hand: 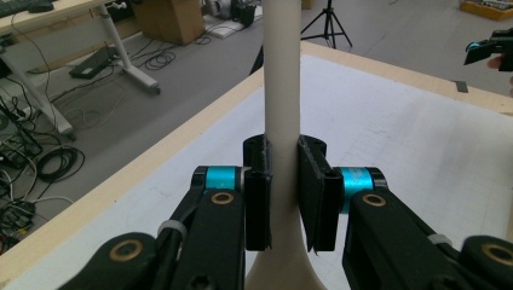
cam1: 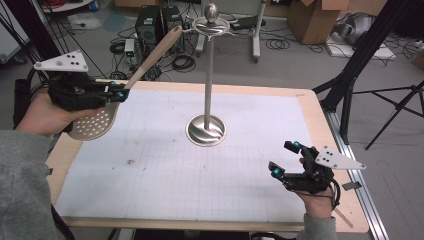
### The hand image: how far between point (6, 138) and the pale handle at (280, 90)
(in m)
~1.722 m

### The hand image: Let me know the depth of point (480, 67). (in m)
~1.779 m

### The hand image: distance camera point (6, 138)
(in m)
~1.286 m

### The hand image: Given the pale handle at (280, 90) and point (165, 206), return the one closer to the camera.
The pale handle at (280, 90)

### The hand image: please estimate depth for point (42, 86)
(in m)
~1.912 m

